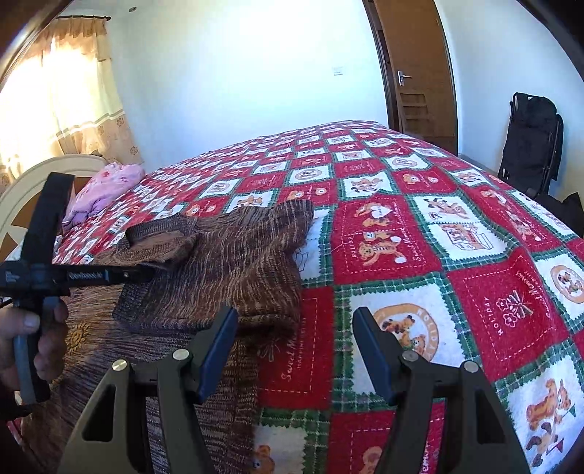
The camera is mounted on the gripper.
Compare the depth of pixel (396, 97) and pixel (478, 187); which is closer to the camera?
pixel (478, 187)
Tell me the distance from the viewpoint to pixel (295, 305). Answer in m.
about 0.155 metres
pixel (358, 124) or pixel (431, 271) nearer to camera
pixel (431, 271)
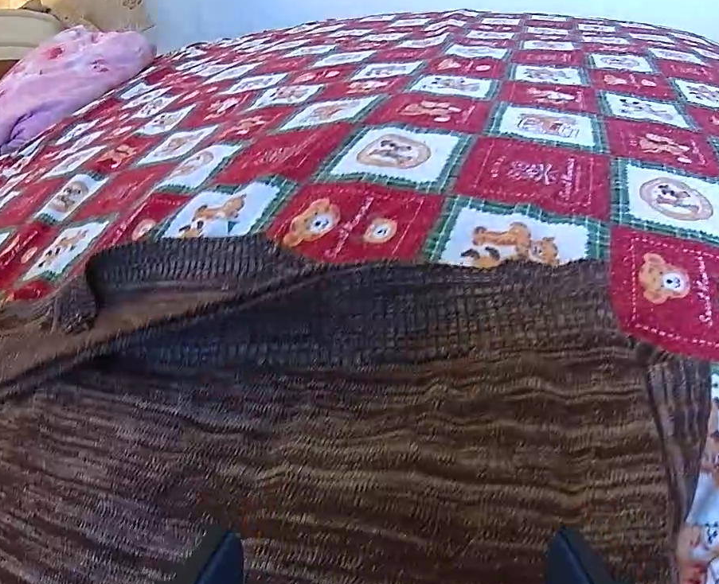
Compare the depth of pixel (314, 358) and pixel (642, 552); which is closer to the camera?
pixel (642, 552)
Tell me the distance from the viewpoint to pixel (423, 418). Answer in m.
about 0.154 metres
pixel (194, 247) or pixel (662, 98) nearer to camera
pixel (194, 247)
